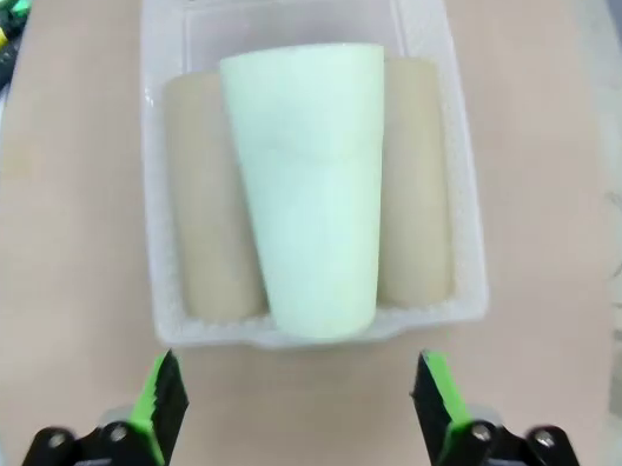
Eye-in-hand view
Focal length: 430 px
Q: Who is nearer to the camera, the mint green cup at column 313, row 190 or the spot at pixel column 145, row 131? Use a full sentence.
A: For the mint green cup at column 313, row 190 versus the spot at pixel column 145, row 131, closer to the camera is the mint green cup at column 313, row 190.
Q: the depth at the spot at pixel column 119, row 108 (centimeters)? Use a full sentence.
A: From the viewpoint of this photo, the spot at pixel column 119, row 108 is 34.0 cm away.
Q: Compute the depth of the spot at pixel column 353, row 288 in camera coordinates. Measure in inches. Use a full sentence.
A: The distance between the lens and the spot at pixel column 353, row 288 is 8.9 in.
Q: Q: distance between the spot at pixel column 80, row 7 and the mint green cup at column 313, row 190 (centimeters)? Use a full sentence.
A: As the crow flies, the spot at pixel column 80, row 7 to the mint green cup at column 313, row 190 is 35.2 cm.
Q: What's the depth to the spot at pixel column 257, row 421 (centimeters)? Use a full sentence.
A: In camera coordinates, the spot at pixel column 257, row 421 has a depth of 31.3 cm.
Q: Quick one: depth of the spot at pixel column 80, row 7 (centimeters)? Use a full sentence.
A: The range from the camera to the spot at pixel column 80, row 7 is 35.1 cm.
